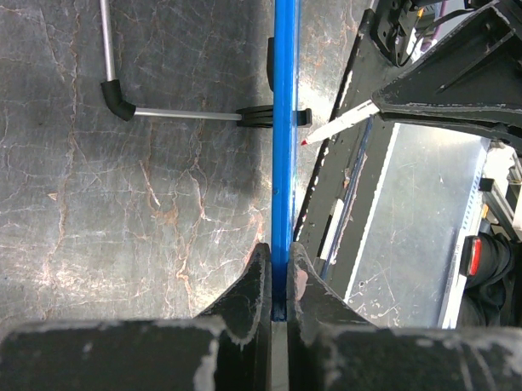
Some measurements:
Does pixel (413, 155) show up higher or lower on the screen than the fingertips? Higher.
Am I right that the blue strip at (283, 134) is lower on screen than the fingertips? No.
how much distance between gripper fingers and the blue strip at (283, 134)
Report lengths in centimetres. 5.6 cm.
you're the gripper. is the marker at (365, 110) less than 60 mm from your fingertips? No.
